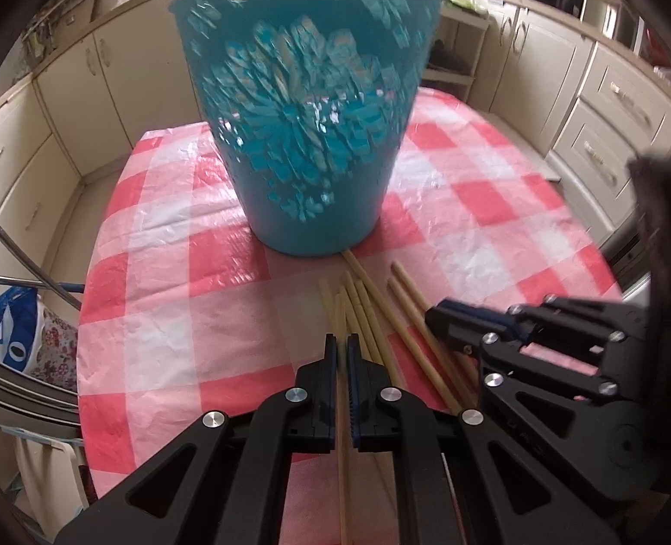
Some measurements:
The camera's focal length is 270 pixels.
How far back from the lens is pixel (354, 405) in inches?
2.9 inches
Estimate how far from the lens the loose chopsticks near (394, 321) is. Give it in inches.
6.1 inches
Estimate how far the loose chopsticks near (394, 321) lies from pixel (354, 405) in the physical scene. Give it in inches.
3.4 inches
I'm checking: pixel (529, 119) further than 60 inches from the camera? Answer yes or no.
No
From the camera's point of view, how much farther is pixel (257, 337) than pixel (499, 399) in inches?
3.0 inches
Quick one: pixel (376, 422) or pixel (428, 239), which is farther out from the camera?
Pixel (428, 239)
